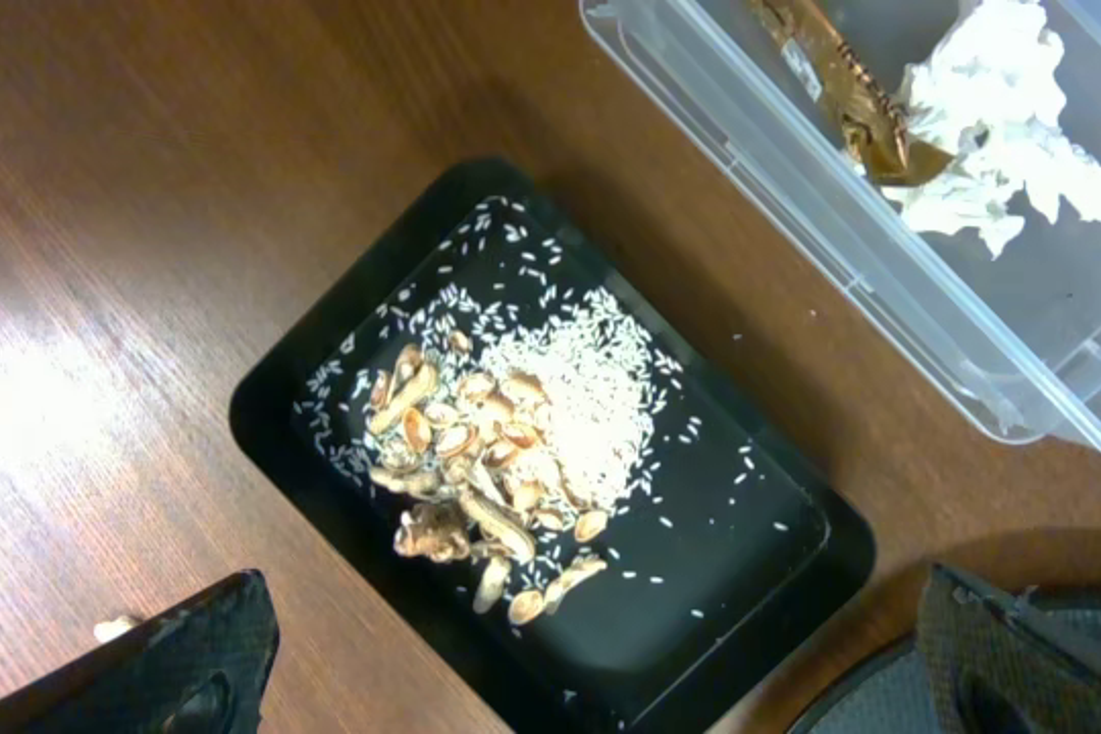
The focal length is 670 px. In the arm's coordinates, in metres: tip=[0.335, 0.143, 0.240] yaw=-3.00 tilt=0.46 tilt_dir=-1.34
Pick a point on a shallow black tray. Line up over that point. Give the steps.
Shallow black tray: pixel (620, 665)
Where the gripper would land: (621, 438)
Offset right in the image ≈ 0.000 m
Offset up in the image ≈ -0.119 m
Image right, in the arm's axes = (cos(yaw), sin(yaw)) = (cos(-3.00), sin(-3.00)) = (-0.990, -0.141)
Image up, in the arm's axes = (-sin(yaw), cos(yaw)) = (0.141, -0.990)
Move = offset right × image right + offset up × image up = 0.000 × (-0.990, -0.141) + (-0.119) × (0.141, -0.990) = (-0.017, 0.118) m
Goal = tip + move = (0.335, 0.143) + (-0.017, 0.118) = (0.318, 0.261) m
Length of the move = √((-0.017)² + 0.118²) = 0.119 m
Lined up before moving (within 0.02 m)? 0.119 ≥ 0.02, so no
